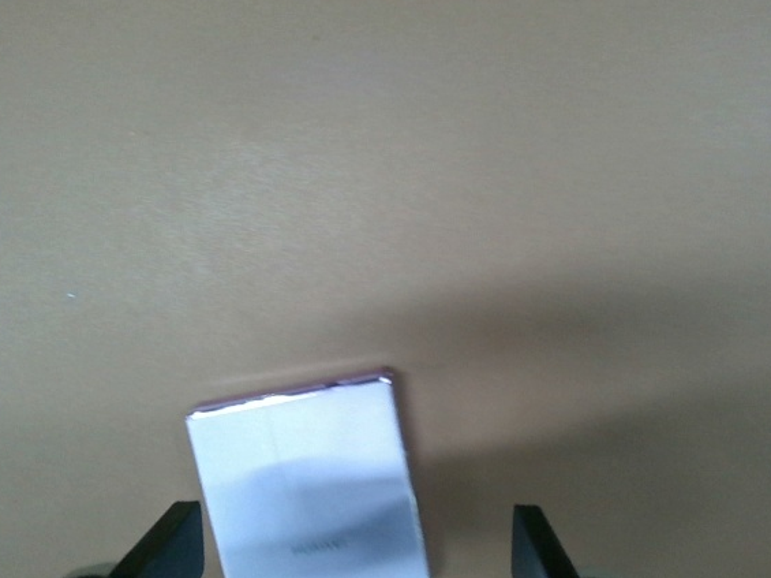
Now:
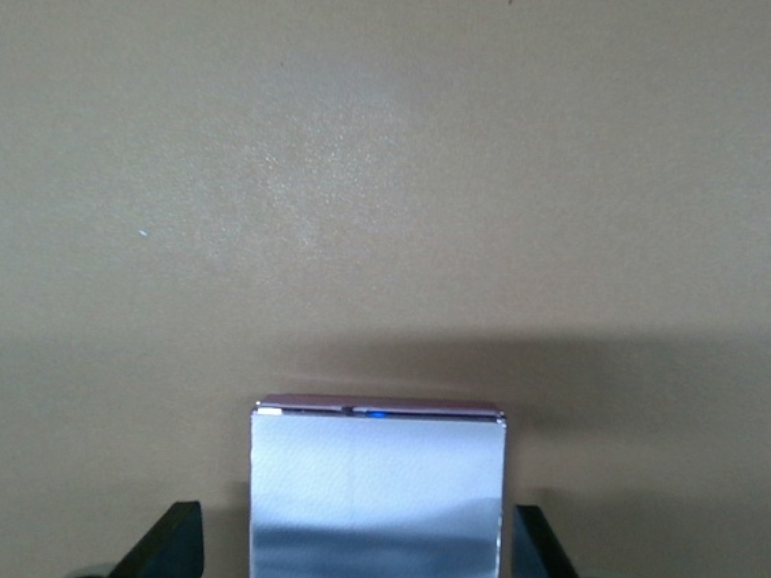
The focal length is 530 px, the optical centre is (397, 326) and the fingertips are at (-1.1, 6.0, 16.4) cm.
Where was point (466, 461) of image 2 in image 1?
[364, 418]
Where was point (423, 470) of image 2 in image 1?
[332, 433]
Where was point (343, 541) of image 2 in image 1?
[282, 504]
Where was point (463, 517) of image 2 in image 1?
[373, 463]
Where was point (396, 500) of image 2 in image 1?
[317, 463]
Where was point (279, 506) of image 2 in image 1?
[226, 489]
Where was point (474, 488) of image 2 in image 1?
[376, 439]
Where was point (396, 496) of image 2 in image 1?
[316, 459]
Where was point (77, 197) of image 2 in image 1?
[12, 278]
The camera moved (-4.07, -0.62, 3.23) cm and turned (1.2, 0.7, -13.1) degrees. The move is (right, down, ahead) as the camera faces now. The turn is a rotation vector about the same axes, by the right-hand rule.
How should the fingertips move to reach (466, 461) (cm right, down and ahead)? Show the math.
Same point in image 1: (364, 418)
Lens distortion: small
Corrected for the turn = (364, 418) rotated by (-1.2, -0.7, 13.1) degrees = (336, 419)
Parallax in x = 336 - 466 = -130 px
Pixels from centre = 336 - 397 = -61 px
Depth = (focal length * move right - pixels from centre * move ahead) / parallax = (530 * (-4.07) - (-61) * 3.23) / (-130) = (-2157.1 - (-197.03)) / (-130) = -1960.07 / (-130) = 15.1 cm
Right of the camera = (x - centre x) * depth / focal length = (466 - 397) * 15.1 / 530 = 2.0 cm
Down from the camera = (y - centre y) * depth / focal length = (461 - 326) * 15.1 / 530 = 3.8 cm
From the fingertips = (right, down, depth) - fingertips = (2.0, 3.8, 15.1) - (-1.1, 6.0, 16.4) = (3.1, -2.2, -1.3) cm
Between the fingers? no
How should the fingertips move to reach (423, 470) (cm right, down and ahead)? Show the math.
Same point in image 1: (332, 433)
Lens distortion: small
Corrected for the turn = (332, 433) rotated by (-1.2, -0.7, 13.1) degrees = (301, 426)
Parallax in x = 301 - 423 = -122 px
Pixels from centre = 301 - 397 = -96 px
Depth = (focal length * move right - pixels from centre * move ahead) / parallax = (530 * (-4.07) - (-96) * 3.23) / (-122) = (-2157.1 - (-310.08)) / (-122) = -1847.02 / (-122) = 15.1 cm
Right of the camera = (x - centre x) * depth / focal length = (423 - 397) * 15.1 / 530 = 0.7 cm
Down from the camera = (y - centre y) * depth / focal length = (470 - 326) * 15.1 / 530 = 4.1 cm
From the fingertips = (right, down, depth) - fingertips = (0.7, 4.1, 15.1) - (-1.1, 6.0, 16.4) = (1.8, -1.9, -1.3) cm
Between the fingers? no
